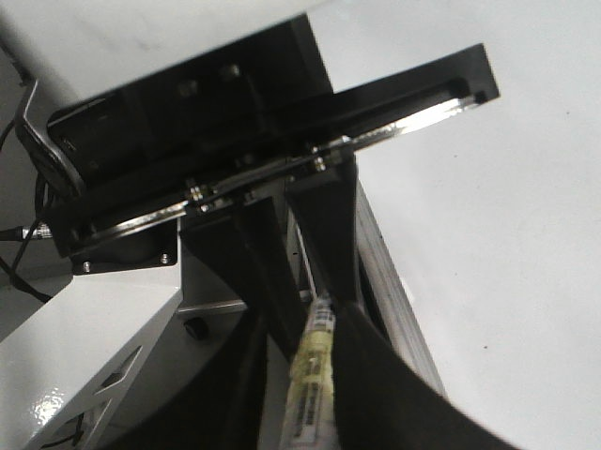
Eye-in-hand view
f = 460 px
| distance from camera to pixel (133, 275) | 425 mm |
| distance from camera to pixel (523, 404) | 239 mm |
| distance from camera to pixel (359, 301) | 159 mm |
